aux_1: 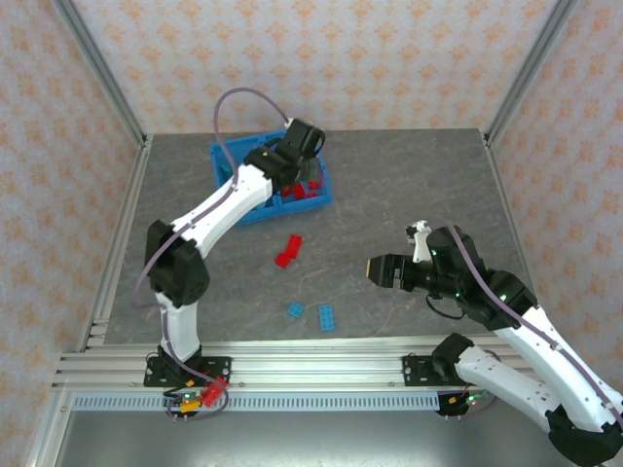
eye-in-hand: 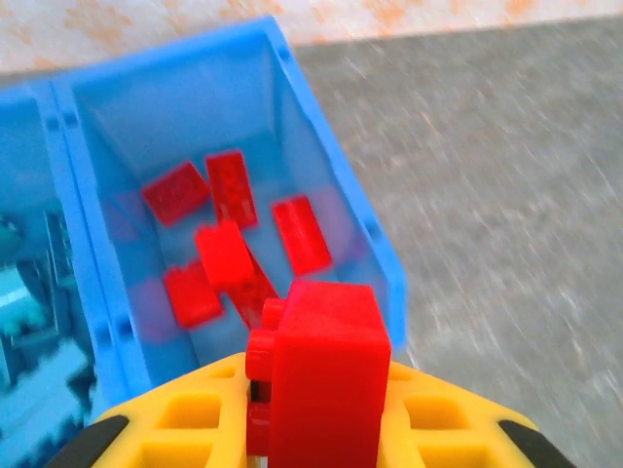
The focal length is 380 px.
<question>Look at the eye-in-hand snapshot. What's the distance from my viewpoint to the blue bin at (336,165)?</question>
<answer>I'd estimate 23.0 cm.</answer>
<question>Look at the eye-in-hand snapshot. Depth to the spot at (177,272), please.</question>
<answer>The spot at (177,272) sits about 28.3 cm away.</answer>
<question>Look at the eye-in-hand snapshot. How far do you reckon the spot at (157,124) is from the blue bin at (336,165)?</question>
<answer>Roughly 15.8 cm.</answer>
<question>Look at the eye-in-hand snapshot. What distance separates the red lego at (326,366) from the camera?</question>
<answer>Depth: 6.2 cm.</answer>
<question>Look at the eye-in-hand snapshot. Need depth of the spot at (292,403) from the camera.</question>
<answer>About 6.4 cm.</answer>
